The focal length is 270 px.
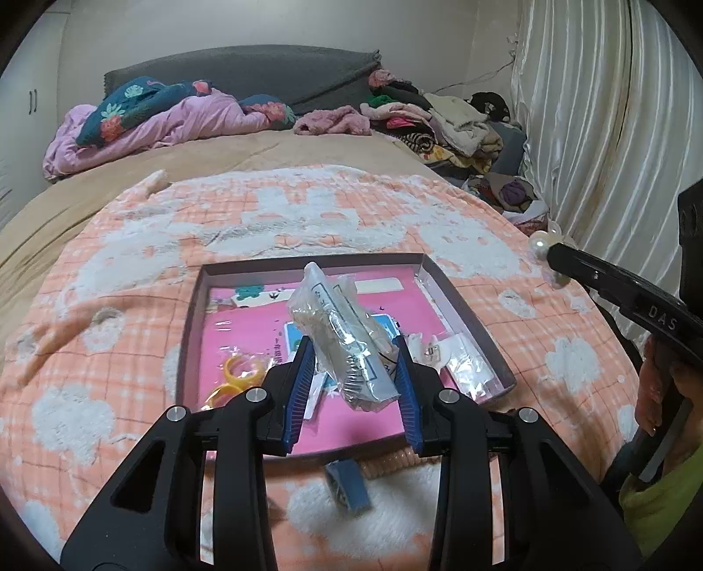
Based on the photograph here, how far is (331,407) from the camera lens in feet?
0.727

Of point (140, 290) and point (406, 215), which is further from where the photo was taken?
point (406, 215)

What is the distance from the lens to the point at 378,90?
154.4 cm

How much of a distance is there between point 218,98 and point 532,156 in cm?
200.7

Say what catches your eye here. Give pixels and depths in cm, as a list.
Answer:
- orange-and-white checked blanket [132, 281]: 29.3 cm

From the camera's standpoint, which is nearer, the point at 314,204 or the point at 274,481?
the point at 274,481

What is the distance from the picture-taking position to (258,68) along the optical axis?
4.510 ft

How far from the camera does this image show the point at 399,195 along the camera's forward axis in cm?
66.5

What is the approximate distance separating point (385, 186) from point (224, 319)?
22.36 inches

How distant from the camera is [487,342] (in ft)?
0.875

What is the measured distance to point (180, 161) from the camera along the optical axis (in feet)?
2.570

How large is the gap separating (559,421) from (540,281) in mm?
293

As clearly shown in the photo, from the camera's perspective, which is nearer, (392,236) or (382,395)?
(382,395)

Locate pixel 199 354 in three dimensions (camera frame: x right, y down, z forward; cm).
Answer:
(-15.3, 7.5, 23.6)

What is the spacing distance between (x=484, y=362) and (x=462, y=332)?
0.056 meters

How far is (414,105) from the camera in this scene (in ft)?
4.645

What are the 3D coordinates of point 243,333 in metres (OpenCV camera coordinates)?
(-0.115, 0.057, 0.270)

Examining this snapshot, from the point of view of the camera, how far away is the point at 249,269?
1.040 ft
